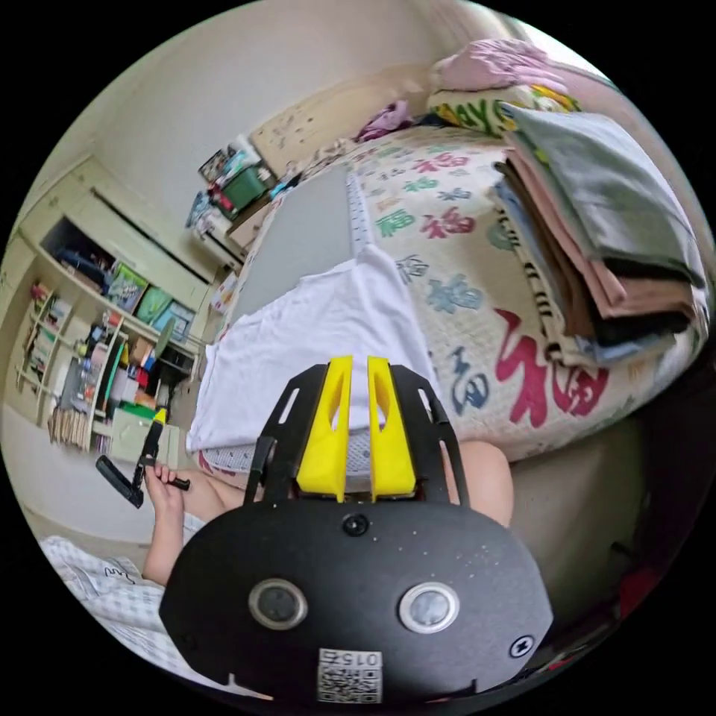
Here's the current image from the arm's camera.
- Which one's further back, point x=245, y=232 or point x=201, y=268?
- Point x=201, y=268.
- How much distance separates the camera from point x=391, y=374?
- 4.1 inches.
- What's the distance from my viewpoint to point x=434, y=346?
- 13.4 inches.
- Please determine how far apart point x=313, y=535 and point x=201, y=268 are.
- 129.0 inches.
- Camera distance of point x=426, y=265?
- 15.9 inches.
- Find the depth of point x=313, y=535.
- 1.7 inches.
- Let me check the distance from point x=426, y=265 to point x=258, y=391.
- 17.9 inches.
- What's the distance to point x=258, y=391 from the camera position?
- 17.2 inches.
